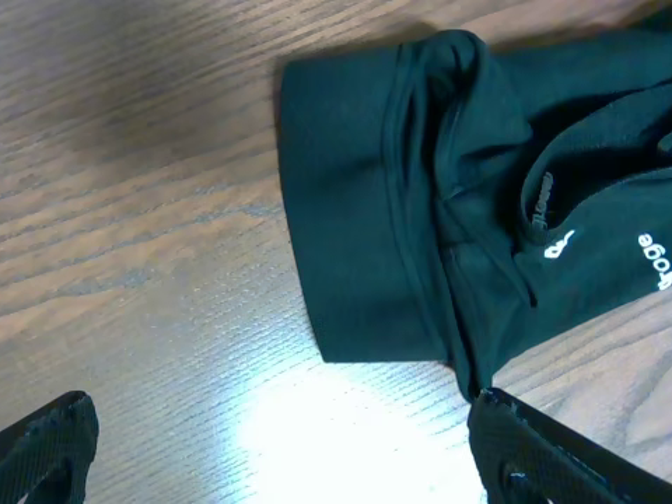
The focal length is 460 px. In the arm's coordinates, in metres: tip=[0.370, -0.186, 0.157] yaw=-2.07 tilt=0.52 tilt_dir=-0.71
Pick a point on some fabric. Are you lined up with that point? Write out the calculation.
Fabric: pixel (507, 179)
Where the gripper would land: (248, 325)
Gap right in the picture ≈ 0.139 m
Gap up in the picture ≈ 0.083 m
Picture right, in the arm's axes = (cos(yaw), sin(yaw)) = (cos(-2.07), sin(-2.07)) = (-0.479, -0.878)
Picture up, in the arm's axes = (-sin(yaw), cos(yaw)) = (0.878, -0.479)
Move = gap right × picture right + gap up × picture up = 0.139 × (-0.479, -0.878) + 0.083 × (0.878, -0.479) = (0.006, -0.162) m
Target = tip + move = (0.370, -0.186) + (0.006, -0.162) = (0.376, -0.348) m
Distance to move = √(0.006² + (-0.162)²) = 0.162 m
Lined up (within 0.02 m)? 0.162 ≥ 0.02, so no
